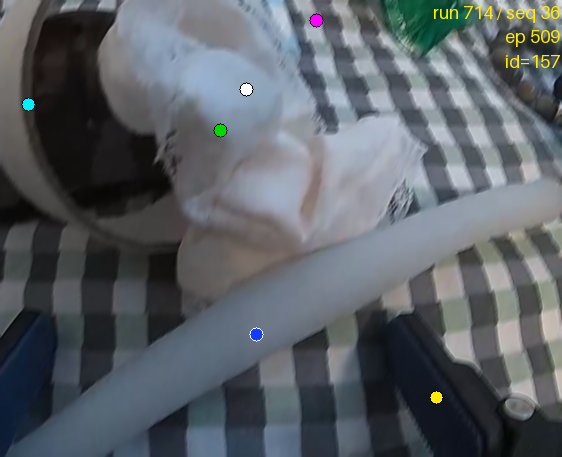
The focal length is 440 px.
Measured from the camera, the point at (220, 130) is 7.8 centimetres away.
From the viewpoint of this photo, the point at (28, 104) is 7.1 centimetres away.
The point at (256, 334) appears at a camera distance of 9.4 centimetres.
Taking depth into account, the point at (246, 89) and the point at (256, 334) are 5.1 centimetres apart.
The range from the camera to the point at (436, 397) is 8.6 centimetres.
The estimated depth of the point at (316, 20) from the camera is 18.8 centimetres.
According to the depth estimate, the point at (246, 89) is 8.0 centimetres from the camera.
